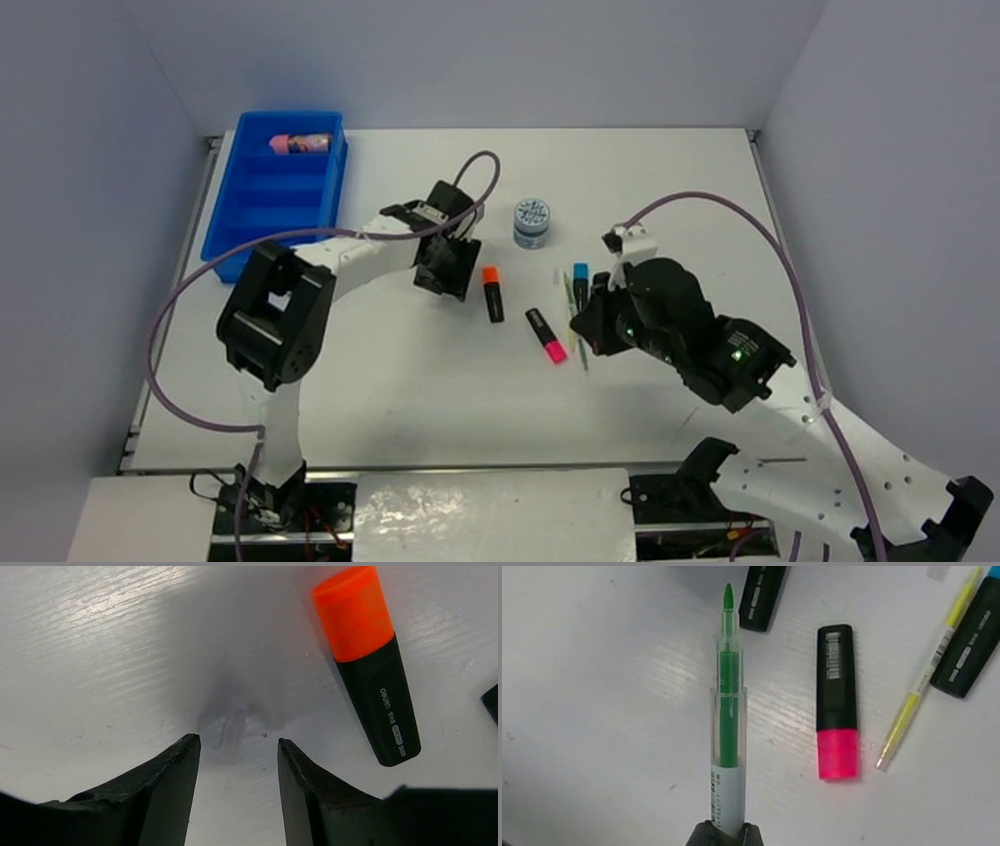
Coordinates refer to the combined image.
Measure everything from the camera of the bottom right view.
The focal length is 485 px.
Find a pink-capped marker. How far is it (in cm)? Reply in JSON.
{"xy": [837, 703], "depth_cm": 32.0}
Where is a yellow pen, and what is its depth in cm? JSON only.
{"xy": [931, 666], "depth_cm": 31.3}
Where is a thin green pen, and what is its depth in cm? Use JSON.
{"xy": [729, 715], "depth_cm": 12.5}
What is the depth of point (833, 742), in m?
0.319
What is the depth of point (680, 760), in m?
0.369
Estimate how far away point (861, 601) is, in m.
0.333
